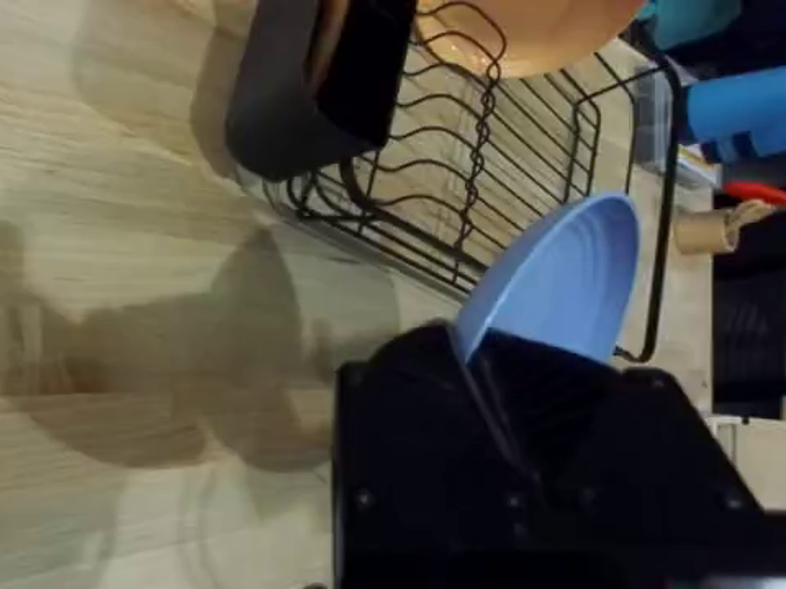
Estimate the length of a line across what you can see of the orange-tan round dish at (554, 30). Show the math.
True size ≈ 15.2 cm
Edge pixels: (423, 38), (611, 38)
Apparent size = 611 - 423 = 188 px
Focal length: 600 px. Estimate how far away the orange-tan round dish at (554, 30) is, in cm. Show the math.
Depth = focal length * true size / apparent size = 600 * 15.2 / 188 = 48.5 cm
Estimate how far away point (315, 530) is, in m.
0.42
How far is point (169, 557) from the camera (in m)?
0.35
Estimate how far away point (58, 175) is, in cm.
31.7
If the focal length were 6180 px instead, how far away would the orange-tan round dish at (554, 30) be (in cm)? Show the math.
Depth = focal length * true size / apparent size = 6180 * 15.2 / 188 = 499.7 cm
